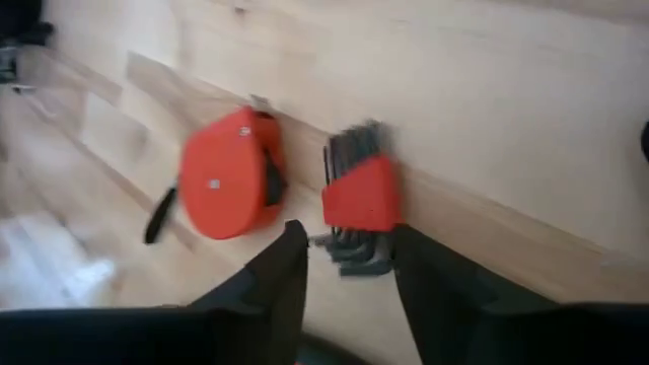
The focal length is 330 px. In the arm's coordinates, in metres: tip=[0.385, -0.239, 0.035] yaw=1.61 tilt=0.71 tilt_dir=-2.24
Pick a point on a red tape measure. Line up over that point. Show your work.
Red tape measure: pixel (228, 187)
Where the gripper would land: (380, 235)
Offset right in the image ~ -0.070 m
Offset up in the image ~ 0.021 m
Image right, in the arm's axes = (cos(yaw), sin(yaw)) = (cos(1.61), sin(1.61)) = (-0.039, 0.999)
Image up, in the arm's axes = (-sin(yaw), cos(yaw)) = (-0.999, -0.039)
Move = offset right * image right + offset up * image up = -0.070 * (-0.039, 0.999) + 0.021 * (-0.999, -0.039) = (-0.018, -0.071) m
Goal = tip + move = (0.385, -0.239) + (-0.018, -0.071) = (0.367, -0.310) m
Distance to move = sqrt((-0.018)**2 + (-0.071)**2) = 0.073 m
Already lined up (within 0.02 m)? 0.073 >= 0.02, so no
